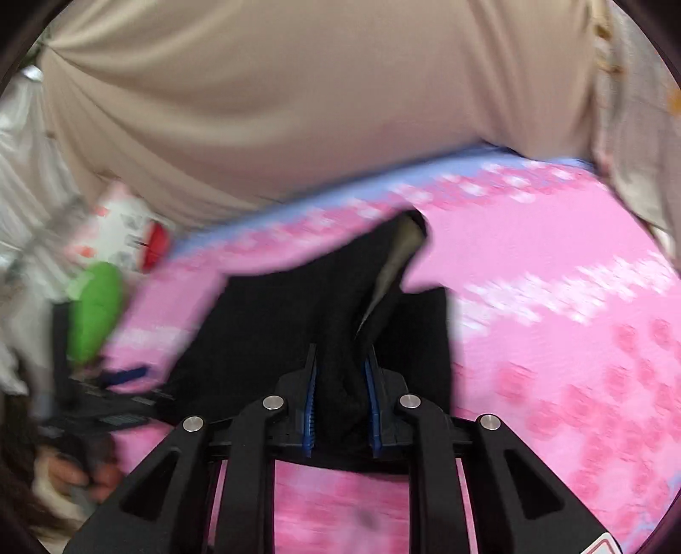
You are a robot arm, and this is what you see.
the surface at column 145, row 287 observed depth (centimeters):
68
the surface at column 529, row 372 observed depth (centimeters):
16
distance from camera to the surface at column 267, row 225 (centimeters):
60
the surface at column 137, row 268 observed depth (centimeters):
68
